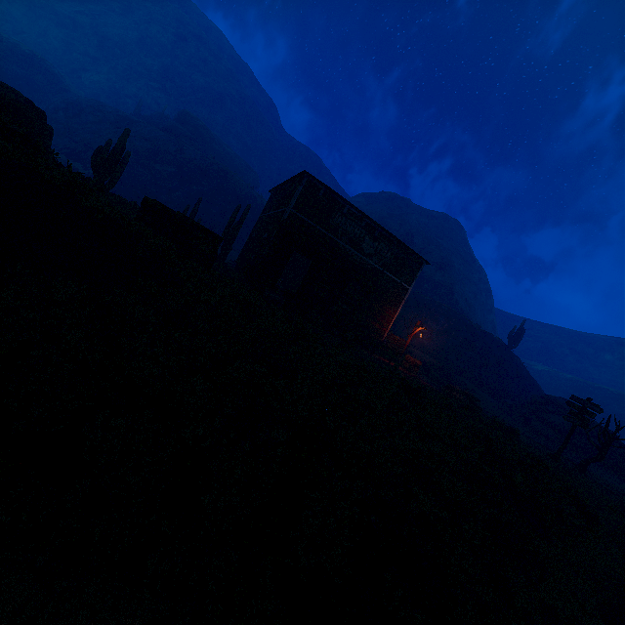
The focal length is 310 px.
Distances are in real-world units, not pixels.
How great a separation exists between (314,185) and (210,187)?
3136cm

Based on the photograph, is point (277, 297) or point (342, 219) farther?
point (342, 219)

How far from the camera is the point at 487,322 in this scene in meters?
55.7

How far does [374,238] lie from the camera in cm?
1969

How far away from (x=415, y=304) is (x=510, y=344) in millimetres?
12971

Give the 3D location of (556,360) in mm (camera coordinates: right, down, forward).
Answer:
(61936, 12288, 79438)

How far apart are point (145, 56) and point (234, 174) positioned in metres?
55.6

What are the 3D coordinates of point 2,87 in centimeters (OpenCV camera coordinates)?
(-1278, -928, 1288)

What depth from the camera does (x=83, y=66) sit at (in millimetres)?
66125

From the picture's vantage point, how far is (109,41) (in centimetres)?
7106

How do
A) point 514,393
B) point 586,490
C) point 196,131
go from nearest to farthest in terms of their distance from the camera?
point 586,490 < point 514,393 < point 196,131

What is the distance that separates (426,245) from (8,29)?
88598mm

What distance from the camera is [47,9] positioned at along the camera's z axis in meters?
66.0

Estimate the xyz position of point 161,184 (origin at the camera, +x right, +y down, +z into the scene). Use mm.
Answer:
(-19660, -16733, 40719)

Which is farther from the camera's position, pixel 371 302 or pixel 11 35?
pixel 11 35

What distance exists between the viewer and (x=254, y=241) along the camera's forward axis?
71.2 feet

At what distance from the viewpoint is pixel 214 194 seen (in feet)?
142

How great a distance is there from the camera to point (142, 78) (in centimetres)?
7075

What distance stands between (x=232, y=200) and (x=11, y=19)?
64.6 metres

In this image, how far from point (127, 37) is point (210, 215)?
69239 millimetres

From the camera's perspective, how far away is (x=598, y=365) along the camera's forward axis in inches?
2938

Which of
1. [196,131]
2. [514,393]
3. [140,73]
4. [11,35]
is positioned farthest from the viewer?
[140,73]
